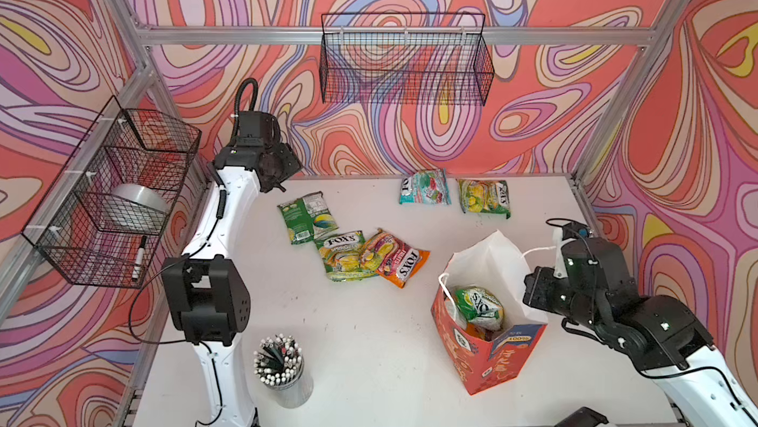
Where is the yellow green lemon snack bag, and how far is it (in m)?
(477, 197), 1.140 m
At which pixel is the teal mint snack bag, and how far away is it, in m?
(429, 187), 1.172 m
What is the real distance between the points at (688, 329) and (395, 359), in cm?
56.4
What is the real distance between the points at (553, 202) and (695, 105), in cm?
42.0
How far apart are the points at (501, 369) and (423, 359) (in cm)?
17.2
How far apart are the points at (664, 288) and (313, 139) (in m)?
0.98
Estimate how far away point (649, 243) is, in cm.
96.8
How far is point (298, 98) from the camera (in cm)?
107.6
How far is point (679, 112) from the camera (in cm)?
87.3
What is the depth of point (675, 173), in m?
0.88
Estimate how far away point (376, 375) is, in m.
0.86
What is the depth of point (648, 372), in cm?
46.2
